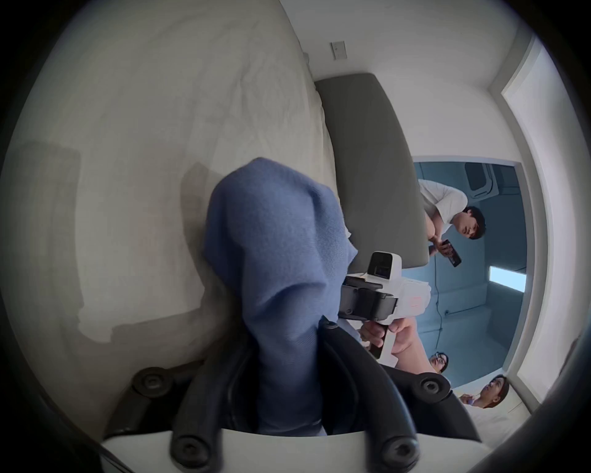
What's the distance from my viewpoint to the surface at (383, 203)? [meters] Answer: 0.883 metres
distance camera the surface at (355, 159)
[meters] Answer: 0.936 metres
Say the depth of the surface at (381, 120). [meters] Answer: 0.877 metres
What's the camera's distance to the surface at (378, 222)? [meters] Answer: 0.891 metres
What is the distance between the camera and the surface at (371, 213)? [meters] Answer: 0.905 metres
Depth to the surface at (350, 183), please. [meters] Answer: 0.947 metres
